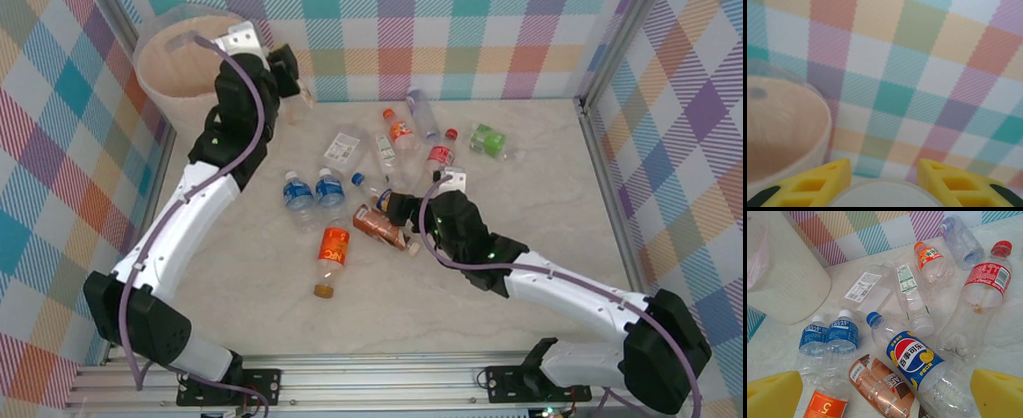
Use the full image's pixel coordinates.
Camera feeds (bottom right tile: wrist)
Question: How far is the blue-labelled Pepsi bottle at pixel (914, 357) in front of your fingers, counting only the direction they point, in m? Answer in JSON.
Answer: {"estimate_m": 0.117}

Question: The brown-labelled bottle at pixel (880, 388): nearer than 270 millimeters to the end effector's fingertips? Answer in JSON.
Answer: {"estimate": true}

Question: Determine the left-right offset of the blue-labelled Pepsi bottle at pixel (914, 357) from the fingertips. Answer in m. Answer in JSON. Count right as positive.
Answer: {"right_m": 0.042}

